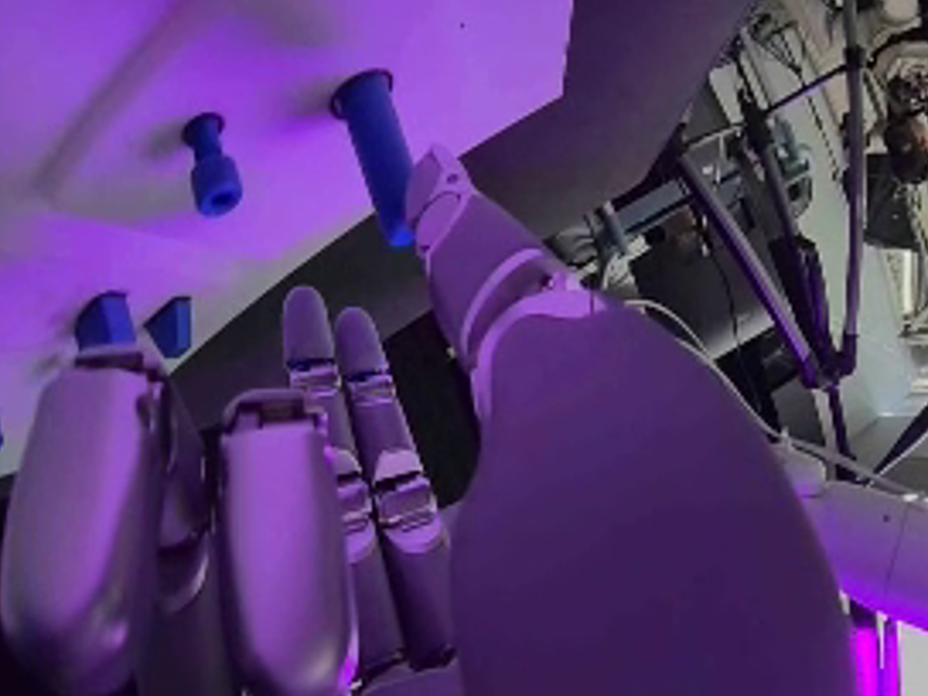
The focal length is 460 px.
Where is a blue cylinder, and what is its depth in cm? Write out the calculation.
Position in the image: (363, 104)
Opposite edges: (357, 77), (399, 246)
Span in the image = √((399 − 357)² + (246 − 77)²) = 174 px
True span ≈ 4.7 cm
Distance from the camera = focal length × true span / span in the image = 460 × 4.7 / 174 = 12.4 cm
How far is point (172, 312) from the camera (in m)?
0.172
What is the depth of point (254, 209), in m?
0.159
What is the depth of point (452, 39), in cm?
14.1
